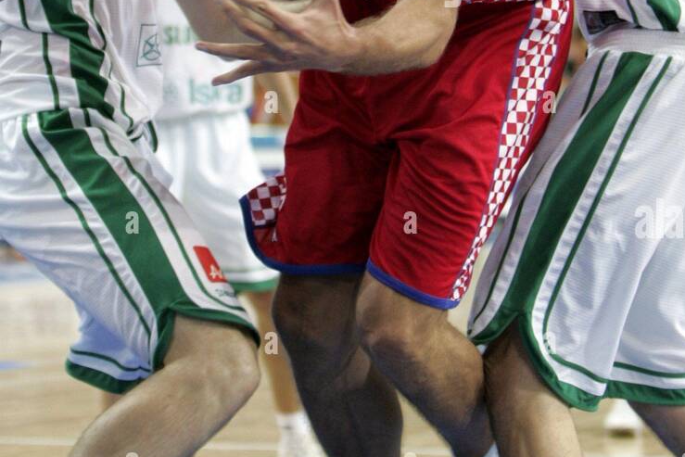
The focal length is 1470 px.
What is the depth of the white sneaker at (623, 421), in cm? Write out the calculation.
Opposite edges: (603, 426), (643, 426)
Real size across the line of sight ≈ 16.2 cm
Size in the image = 643 − 603 = 40 px
Distance from the camera = focal length × real size / size in the image = 1470 × 16.2 / 40 = 595.4 cm
